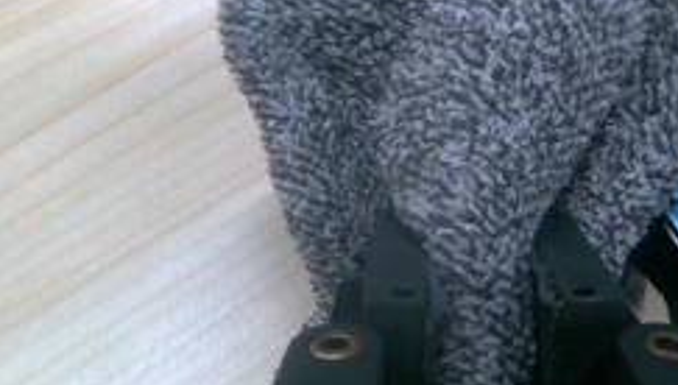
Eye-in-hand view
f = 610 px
**Question:** Give me the difference in range between pixel (x=129, y=193) and pixel (x=573, y=249), the first being farther. In inches, please. Number only.
**Answer:** 3.8

**Question:** Give me the difference in range between pixel (x=99, y=202) and pixel (x=458, y=48), the first being farther. In inches, please. Number only.
**Answer:** 3.3

**Question:** Less than 9 in from the camera: is that where pixel (x=623, y=193) is? Reply YES or NO.
**Answer:** YES.

**Question:** Range to pixel (x=484, y=269)? In inches, please. Number only.
**Answer:** 3.3

**Question:** Depth to pixel (x=665, y=179), please. In inches, please. Number only.
**Answer:** 3.4

**Question:** In three-dimensional space, how far apart are pixel (x=665, y=179) and pixel (x=458, y=48)? In inches, please. Number only.
**Answer:** 1.5

